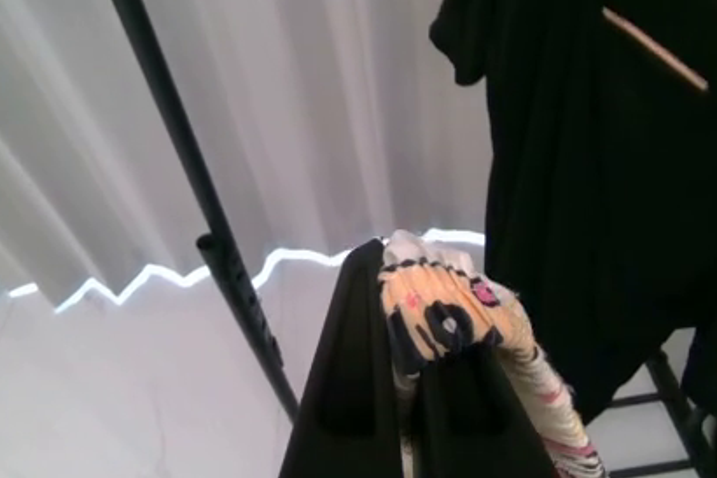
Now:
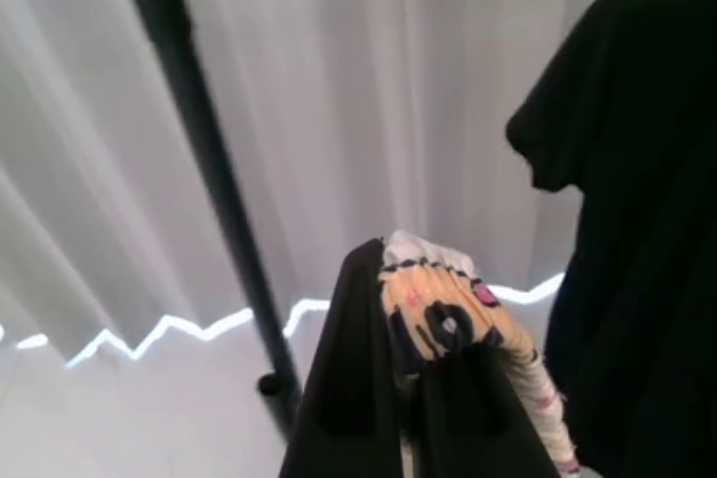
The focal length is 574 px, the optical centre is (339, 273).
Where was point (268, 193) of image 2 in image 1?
[238, 139]
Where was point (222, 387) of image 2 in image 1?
[202, 327]
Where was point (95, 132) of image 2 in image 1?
[73, 79]
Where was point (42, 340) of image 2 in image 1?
[33, 288]
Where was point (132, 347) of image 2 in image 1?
[116, 293]
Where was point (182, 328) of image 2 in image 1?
[164, 276]
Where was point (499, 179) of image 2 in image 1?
[455, 123]
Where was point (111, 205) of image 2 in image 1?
[91, 154]
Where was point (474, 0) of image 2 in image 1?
out of view
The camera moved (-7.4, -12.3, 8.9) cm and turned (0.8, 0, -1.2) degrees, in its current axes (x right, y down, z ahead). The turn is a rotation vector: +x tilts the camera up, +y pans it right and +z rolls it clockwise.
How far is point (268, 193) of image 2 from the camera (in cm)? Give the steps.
Same point in image 1: (238, 139)
Lens distortion: small
Without the rotation = (238, 139) rotated by (-0.8, 0, 1.2) degrees = (241, 145)
Shift in y = 145 − 193 = -48 px
Pixels from centre = 145 − 273 = -128 px
Depth = (focal length × move down − pixels from centre × move ahead) ÷ shift = (574 × (-12.3) − (-128) × 8.9) ÷ (-48) = (-7060.2 − (-1139.2)) ÷ (-48) = -5921 ÷ (-48) = 123.4 cm
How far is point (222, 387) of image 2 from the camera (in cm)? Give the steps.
Same point in image 1: (202, 327)
Lens distortion: small
Without the rotation = (202, 327) rotated by (-0.8, 0, 1.2) degrees = (201, 332)
Shift in y = 332 − 387 = -55 px
Pixels from centre = 332 − 273 = 59 px
Depth = (focal length × move down − pixels from centre × move ahead) ÷ shift = (574 × (-12.3) − 59 × 8.9) ÷ (-55) = (-7060.2 − 525.1) ÷ (-55) = -7585.3 ÷ (-55) = 137.9 cm
